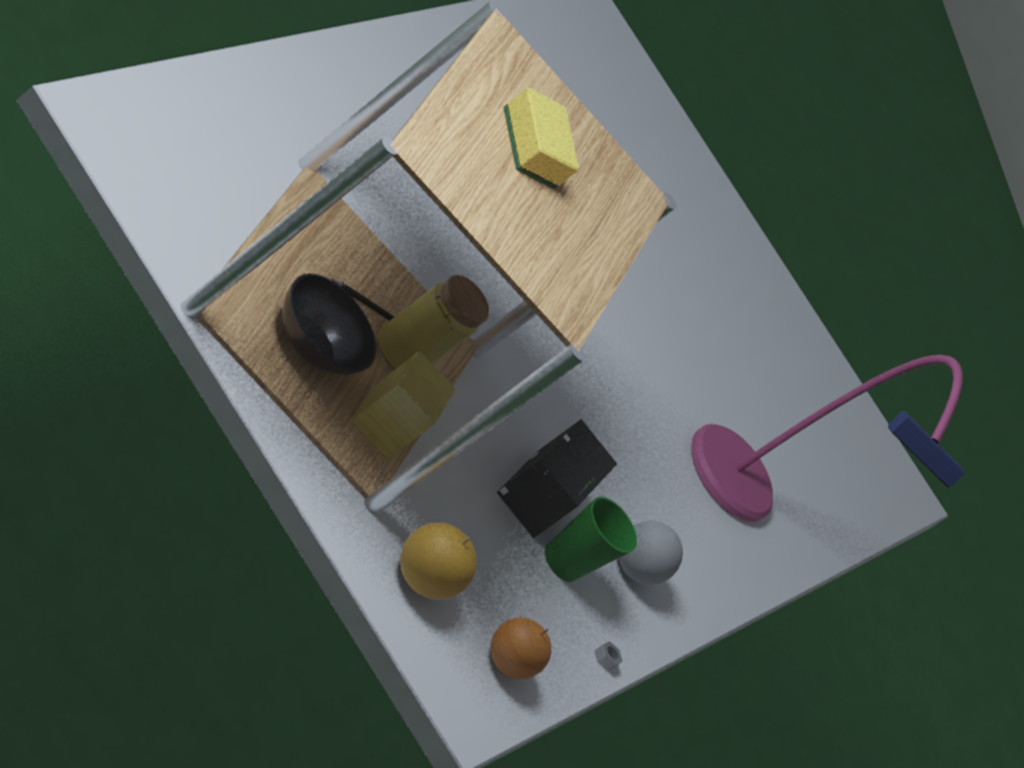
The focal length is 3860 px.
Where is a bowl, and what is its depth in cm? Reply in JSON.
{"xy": [327, 326], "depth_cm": 401.4}
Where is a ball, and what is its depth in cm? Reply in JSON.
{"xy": [653, 554], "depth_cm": 415.6}
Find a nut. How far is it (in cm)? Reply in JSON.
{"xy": [608, 655], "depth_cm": 406.1}
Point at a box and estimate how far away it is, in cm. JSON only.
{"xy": [557, 478], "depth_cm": 406.8}
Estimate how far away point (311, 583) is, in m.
5.26
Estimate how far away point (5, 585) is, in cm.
479.6
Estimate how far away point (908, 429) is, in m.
4.06
